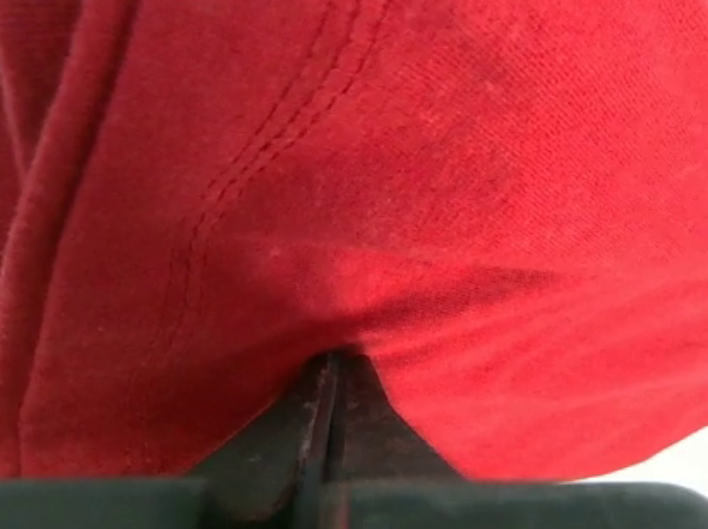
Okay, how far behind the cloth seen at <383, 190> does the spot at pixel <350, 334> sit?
My estimate is 2.6 centimetres.

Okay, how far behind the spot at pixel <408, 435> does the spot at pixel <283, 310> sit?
My estimate is 3.2 centimetres.

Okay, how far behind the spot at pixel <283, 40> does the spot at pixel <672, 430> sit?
My estimate is 15.7 centimetres.

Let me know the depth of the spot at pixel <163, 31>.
It's roughly 8.7 centimetres from the lens.

